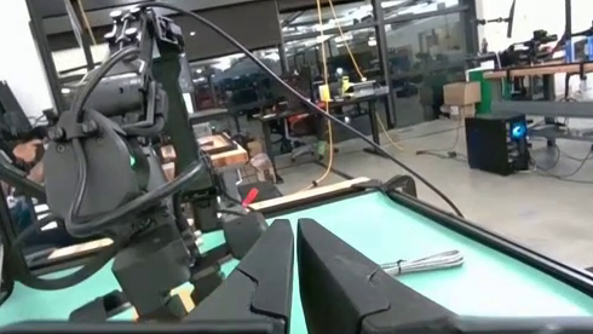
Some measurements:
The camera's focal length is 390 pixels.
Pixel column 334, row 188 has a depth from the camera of 32.9 inches.
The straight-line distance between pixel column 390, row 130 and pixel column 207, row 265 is 197.4 inches.
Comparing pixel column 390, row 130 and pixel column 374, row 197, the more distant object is pixel column 390, row 130.
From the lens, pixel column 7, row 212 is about 24.8 inches away.
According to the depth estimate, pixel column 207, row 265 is 12.8 inches from the camera.
